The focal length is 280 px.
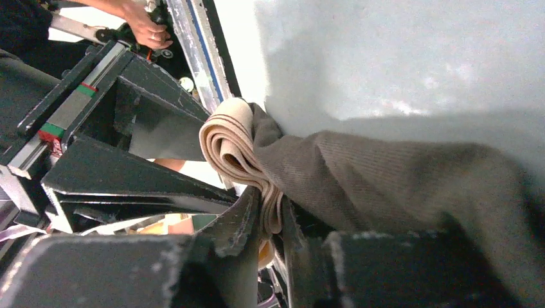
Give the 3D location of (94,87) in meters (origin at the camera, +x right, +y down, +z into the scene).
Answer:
(-0.090, -0.034, 0.136)

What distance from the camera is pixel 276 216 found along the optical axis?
0.131 metres

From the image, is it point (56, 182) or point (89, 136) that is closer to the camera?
point (56, 182)

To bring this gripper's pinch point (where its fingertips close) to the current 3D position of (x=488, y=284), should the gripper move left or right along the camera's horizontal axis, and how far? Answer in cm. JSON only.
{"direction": "right", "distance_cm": 2.5}

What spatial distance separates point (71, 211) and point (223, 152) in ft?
0.270

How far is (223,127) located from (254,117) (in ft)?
0.079

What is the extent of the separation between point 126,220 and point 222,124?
0.082 meters

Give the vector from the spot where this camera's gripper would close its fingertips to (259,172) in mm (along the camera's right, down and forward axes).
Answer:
(-7, -9, -17)

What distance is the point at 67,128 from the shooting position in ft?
0.386

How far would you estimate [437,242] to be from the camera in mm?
34

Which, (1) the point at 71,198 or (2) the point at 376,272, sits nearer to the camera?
(2) the point at 376,272

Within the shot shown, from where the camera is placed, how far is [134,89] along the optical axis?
0.140 metres

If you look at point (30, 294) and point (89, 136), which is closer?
point (30, 294)

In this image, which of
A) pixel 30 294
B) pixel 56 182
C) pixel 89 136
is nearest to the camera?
pixel 30 294

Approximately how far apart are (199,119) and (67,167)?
60mm

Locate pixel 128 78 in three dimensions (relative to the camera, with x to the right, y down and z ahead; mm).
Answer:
(-77, -40, 144)

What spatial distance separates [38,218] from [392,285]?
171mm

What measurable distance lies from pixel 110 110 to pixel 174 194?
59mm

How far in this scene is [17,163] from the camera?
0.110 meters

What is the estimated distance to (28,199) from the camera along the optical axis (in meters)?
0.124

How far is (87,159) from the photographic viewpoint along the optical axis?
118mm

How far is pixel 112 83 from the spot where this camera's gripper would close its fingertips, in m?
0.099

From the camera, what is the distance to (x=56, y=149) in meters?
0.115

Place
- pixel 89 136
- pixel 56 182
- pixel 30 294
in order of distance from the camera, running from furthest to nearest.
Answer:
1. pixel 89 136
2. pixel 56 182
3. pixel 30 294

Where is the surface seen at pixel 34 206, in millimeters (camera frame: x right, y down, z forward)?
(-114, 25, 130)

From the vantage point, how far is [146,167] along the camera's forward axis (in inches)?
4.99
